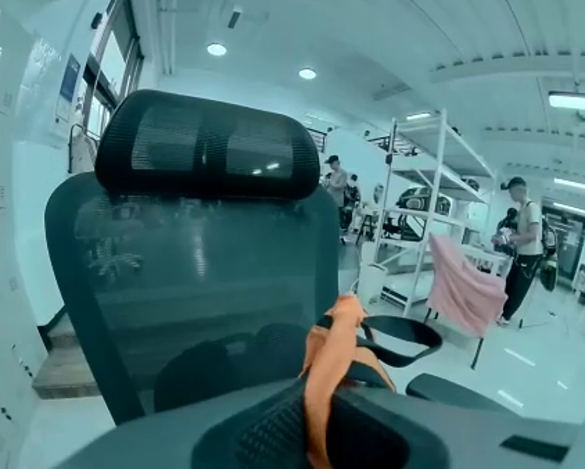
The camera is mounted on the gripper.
(1) Find a white rack and give the pixel.
Solution: x=426, y=201
(2) camera to the spot at pixel x=355, y=275 distance pls
Reply in plain English.
Solution: The spot at pixel x=355, y=275 has a depth from the camera of 87.8 in.
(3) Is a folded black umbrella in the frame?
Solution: no
(4) Give a pixel on a curved headrest, and its distance along the optical axis in inches.
Solution: x=197, y=150, 12.0 in
(5) Do you see a pink cloth anywhere?
Solution: yes
(6) Can you see the backrest?
Solution: yes
(7) Compute the depth of the spot at pixel x=483, y=398 in camera coordinates. Reply in plain English.
Solution: The camera depth at the spot at pixel x=483, y=398 is 8.6 in.
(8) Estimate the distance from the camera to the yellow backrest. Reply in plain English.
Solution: I can't answer that: there isn't a yellow backrest in the photo.
